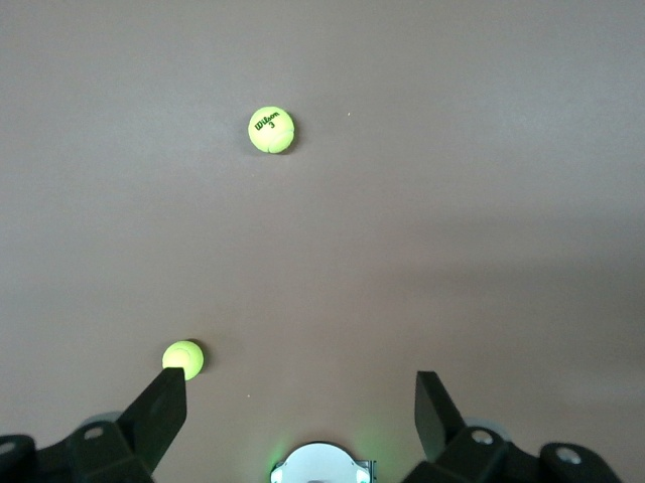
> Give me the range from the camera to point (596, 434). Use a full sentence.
The estimated depth of point (596, 434) from the camera is 717 mm.
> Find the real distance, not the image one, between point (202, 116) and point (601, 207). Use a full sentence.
Point (202, 116) and point (601, 207) are 668 mm apart.
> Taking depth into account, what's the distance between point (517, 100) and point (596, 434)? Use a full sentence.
The direct distance between point (517, 100) and point (596, 434) works out to 622 mm.
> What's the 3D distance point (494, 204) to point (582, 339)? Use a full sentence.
distance from point (494, 204) to point (582, 339) is roughly 294 mm
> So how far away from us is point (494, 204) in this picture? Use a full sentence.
From the viewpoint of this photo, point (494, 204) is 641 mm away.
